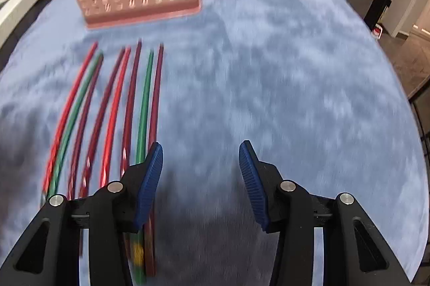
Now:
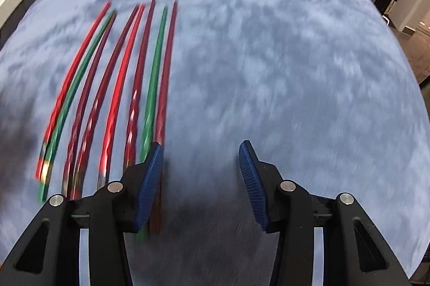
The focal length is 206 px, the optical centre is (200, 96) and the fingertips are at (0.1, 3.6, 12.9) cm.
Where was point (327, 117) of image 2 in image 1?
[314, 164]
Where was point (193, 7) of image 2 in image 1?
[179, 52]
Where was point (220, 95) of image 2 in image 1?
[206, 152]
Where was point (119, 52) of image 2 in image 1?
[107, 103]
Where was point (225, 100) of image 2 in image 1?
[211, 157]
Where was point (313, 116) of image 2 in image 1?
[299, 167]
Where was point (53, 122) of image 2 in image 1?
[50, 173]
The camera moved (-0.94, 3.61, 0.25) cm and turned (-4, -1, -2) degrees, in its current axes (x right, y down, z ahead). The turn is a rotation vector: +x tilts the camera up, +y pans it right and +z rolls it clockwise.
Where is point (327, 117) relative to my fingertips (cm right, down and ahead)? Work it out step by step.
Match in image 1: (314, 164)
Lens distortion: too large to triangulate
Estimated depth ≈ 15.3 cm
Right of the camera ≈ 10.9 cm
Down from the camera ≈ 1.8 cm
From the fingertips = (right, down, depth) − fingertips = (10.9, 1.8, 15.3) − (0.1, 3.6, 12.9) = (10.8, -1.8, 2.4) cm
Would the fingertips close on that exact spot? no
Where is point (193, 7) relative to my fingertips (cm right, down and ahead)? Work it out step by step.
Match in image 1: (179, 52)
Lens distortion: too large to triangulate
Estimated depth ≈ 22.5 cm
Right of the camera ≈ -0.9 cm
Down from the camera ≈ -10.4 cm
From the fingertips = (right, down, depth) − fingertips = (-0.9, -10.4, 22.5) − (0.1, 3.6, 12.9) = (-1.0, -14.0, 9.6) cm
Would the fingertips close on that exact spot? no
